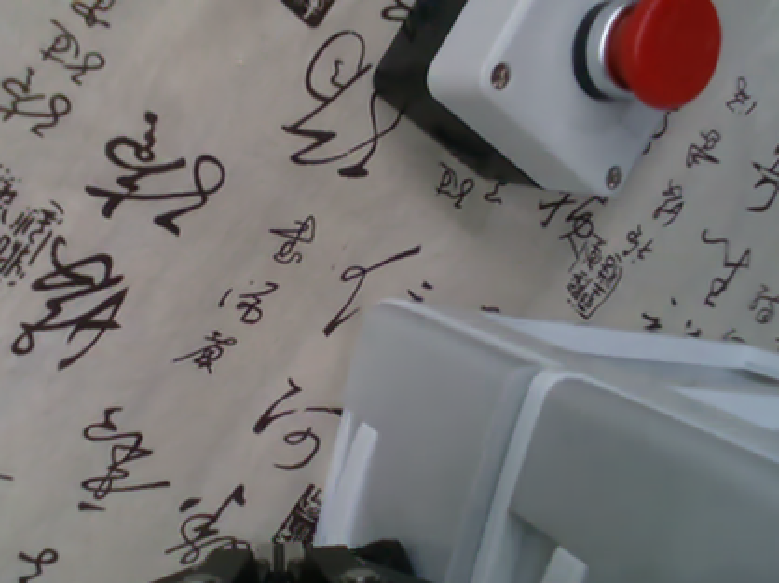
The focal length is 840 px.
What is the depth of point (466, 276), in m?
0.33
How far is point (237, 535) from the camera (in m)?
0.32
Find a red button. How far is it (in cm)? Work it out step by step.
Location: (666, 36)
Endpoints: (606, 54), (718, 54)
Apparent size = 718 - 606 = 112 px
Physical size ~ 3.1 cm
Distance = focal length * physical size / apparent size = 840 * 3.1 / 112 = 23.2 cm
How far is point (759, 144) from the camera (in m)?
0.38
